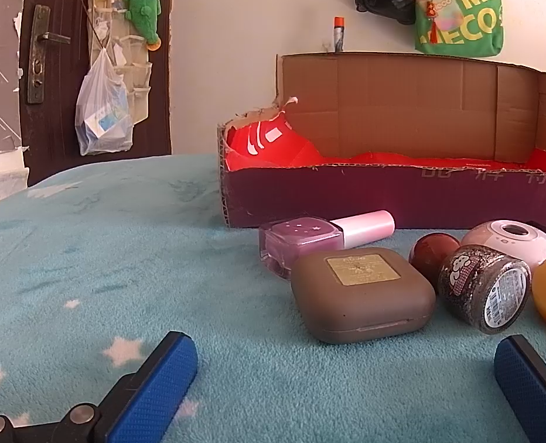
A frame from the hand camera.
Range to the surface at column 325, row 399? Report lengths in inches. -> Approximately 4 inches
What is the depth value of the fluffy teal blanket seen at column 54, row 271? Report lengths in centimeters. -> Approximately 19 centimeters
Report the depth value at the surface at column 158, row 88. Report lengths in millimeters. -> Approximately 1344 millimeters
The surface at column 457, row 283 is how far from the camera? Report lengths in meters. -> Approximately 0.12 meters
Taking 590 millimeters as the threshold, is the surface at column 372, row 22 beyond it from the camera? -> Yes
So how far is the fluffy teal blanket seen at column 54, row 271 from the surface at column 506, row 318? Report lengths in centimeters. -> Approximately 23 centimeters
